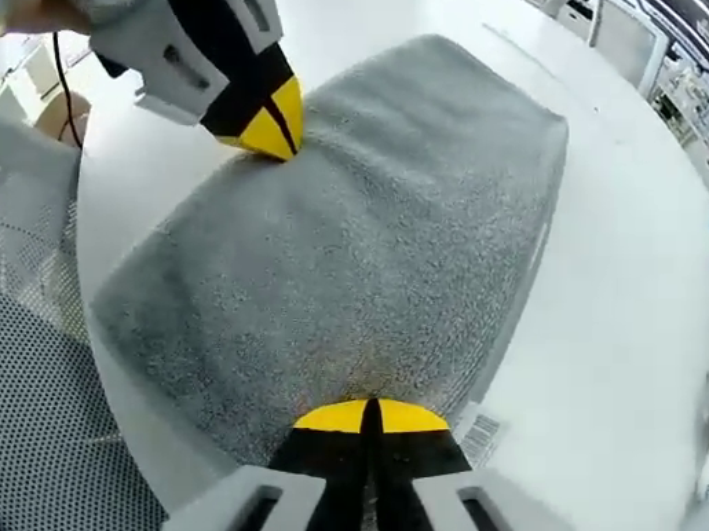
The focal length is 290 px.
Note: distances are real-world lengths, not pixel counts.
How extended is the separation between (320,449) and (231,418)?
5.8 centimetres

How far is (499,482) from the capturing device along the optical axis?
0.05m

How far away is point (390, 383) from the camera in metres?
0.12

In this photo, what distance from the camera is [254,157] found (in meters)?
0.16

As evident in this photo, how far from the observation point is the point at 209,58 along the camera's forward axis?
0.09m

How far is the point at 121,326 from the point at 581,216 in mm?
315

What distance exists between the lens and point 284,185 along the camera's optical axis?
151 mm

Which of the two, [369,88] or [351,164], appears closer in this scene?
[351,164]

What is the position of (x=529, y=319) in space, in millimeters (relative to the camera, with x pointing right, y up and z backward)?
(98, -30, -140)

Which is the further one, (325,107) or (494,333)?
(325,107)

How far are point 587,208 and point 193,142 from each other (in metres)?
0.30

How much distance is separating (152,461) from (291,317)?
4.48 inches

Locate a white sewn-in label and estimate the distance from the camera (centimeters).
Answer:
(481, 434), 11.7 centimeters

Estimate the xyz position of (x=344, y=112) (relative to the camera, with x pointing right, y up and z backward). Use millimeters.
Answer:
(-7, 103, -176)

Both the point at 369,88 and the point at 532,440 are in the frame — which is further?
the point at 369,88

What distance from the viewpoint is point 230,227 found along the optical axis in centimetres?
13.9

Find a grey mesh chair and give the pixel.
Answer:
(3, 403)

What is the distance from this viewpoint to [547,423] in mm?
119

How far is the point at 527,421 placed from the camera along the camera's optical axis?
0.12 metres
